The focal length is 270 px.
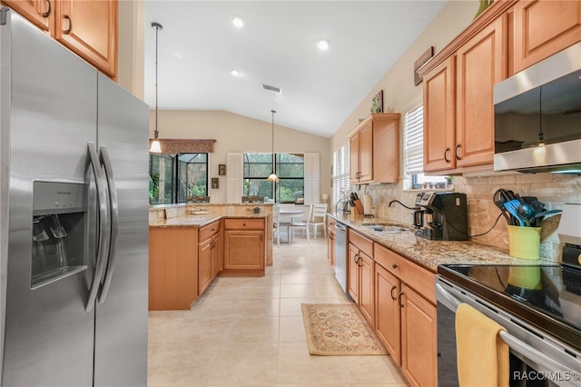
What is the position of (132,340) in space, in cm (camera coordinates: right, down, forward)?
(-75, 70, 129)

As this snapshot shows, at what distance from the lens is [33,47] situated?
779mm

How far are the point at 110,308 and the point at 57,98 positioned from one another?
82cm

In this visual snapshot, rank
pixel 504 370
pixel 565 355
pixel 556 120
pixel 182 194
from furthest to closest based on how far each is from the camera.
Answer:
pixel 182 194 > pixel 556 120 > pixel 504 370 > pixel 565 355

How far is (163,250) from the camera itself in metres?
2.94

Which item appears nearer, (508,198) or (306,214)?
(508,198)

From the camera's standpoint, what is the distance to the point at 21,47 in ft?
2.45

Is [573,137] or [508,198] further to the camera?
[508,198]

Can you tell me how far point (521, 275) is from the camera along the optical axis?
109 cm

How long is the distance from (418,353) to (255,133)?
279 inches

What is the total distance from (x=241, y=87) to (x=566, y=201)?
542 cm

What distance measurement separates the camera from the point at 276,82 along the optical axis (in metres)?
4.84

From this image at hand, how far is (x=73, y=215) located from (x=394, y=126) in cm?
315

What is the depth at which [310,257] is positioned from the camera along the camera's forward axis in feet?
17.4

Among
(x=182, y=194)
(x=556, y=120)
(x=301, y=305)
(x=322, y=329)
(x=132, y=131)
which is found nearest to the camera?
(x=556, y=120)

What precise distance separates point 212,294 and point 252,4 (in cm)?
331

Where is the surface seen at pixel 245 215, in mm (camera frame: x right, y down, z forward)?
(-690, 341, 4191)

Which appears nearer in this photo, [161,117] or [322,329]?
[322,329]

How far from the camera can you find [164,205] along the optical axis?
146 inches

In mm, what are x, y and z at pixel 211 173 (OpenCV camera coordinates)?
(-2263, -556, 7781)

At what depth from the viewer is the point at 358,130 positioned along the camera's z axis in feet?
12.4

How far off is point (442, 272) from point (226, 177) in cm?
703

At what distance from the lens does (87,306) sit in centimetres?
99
